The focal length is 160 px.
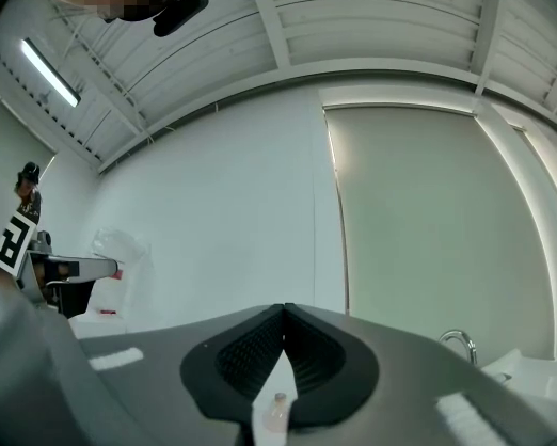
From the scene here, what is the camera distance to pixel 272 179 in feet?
2.40

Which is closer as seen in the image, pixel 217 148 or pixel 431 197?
pixel 431 197

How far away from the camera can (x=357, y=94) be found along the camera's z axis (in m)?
1.01

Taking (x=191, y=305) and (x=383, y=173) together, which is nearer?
(x=191, y=305)

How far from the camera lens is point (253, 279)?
0.55 m

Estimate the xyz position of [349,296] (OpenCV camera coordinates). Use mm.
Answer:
(282, 294, 578)

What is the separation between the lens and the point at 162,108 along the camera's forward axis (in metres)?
1.42

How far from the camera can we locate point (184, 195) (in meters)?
0.88

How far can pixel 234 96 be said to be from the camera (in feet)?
4.36

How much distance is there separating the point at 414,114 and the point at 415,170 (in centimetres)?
68.2

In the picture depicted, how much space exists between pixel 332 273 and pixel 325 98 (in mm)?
1346

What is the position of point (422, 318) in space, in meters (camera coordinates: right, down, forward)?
(0.568, 0.384, 0.451)

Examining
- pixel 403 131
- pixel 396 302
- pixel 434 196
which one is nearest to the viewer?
pixel 396 302

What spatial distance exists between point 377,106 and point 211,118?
4.833 feet

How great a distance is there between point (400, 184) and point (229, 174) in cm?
92.3

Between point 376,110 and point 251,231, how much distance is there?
4.451 ft

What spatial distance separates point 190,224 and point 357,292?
0.83 m

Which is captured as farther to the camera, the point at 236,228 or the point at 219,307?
the point at 236,228

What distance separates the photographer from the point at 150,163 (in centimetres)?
132.4

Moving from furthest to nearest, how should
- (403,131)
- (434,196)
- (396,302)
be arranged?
(403,131), (434,196), (396,302)

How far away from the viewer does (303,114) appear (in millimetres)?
923

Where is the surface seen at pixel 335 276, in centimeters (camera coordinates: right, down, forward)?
(18.1, 17.3, 48.1)

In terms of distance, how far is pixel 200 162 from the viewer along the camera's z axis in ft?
3.27
